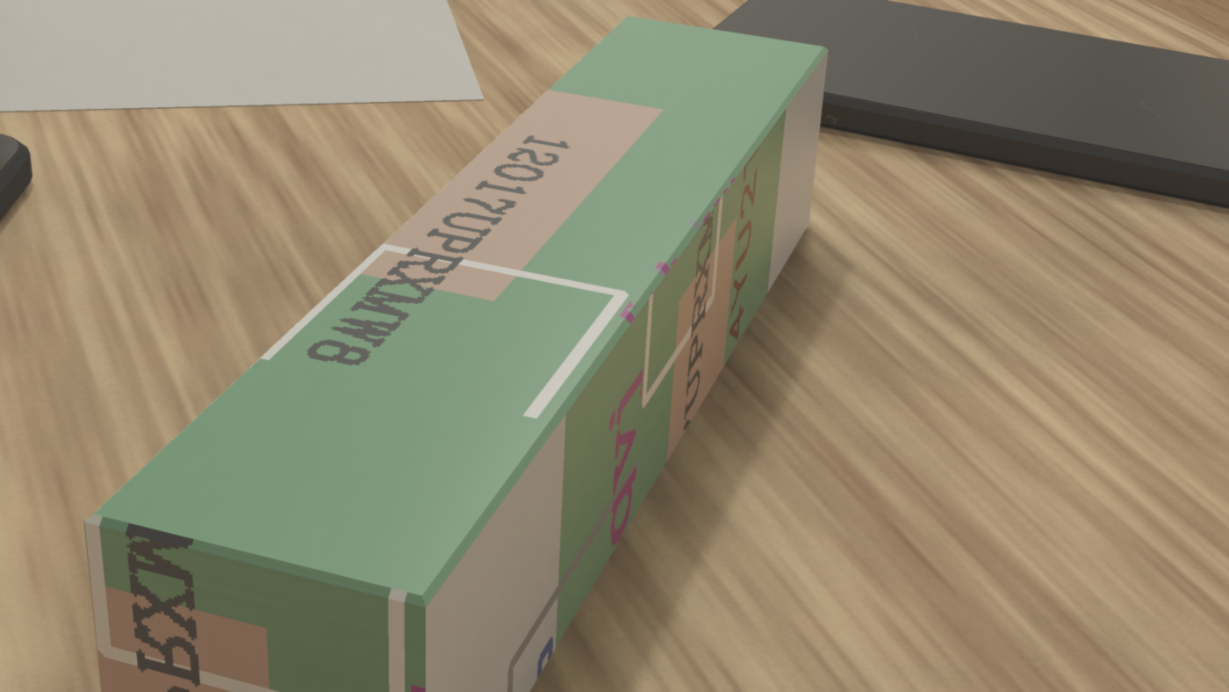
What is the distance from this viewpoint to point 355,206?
0.372 metres

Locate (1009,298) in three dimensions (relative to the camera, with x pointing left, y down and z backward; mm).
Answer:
(-75, -9, -351)

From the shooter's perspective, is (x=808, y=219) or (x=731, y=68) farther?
(x=808, y=219)

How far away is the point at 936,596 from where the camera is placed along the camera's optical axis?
0.266 metres

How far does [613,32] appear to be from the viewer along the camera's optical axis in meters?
0.357

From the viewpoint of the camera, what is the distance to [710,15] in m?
0.489

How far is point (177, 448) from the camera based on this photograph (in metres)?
0.219

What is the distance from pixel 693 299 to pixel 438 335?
2.15 inches

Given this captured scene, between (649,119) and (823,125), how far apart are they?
0.112 m

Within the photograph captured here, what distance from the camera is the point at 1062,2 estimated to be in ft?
1.689

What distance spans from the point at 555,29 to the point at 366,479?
0.276 m

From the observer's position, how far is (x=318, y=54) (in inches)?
17.60

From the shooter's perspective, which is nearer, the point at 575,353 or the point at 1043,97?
the point at 575,353

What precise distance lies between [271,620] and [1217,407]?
0.183m

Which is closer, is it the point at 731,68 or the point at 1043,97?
the point at 731,68

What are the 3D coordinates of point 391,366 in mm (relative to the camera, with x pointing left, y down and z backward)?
(29, 3, -239)

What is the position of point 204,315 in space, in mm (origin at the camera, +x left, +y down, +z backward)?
(73, -5, -329)

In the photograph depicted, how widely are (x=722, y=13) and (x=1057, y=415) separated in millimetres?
209

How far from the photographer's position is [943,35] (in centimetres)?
45.9

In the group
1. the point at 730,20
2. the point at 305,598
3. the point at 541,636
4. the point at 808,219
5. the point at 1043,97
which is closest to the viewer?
the point at 305,598

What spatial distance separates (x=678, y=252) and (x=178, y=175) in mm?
148

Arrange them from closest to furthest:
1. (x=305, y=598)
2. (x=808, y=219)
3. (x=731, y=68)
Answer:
1. (x=305, y=598)
2. (x=731, y=68)
3. (x=808, y=219)

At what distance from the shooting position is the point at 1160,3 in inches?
102.30
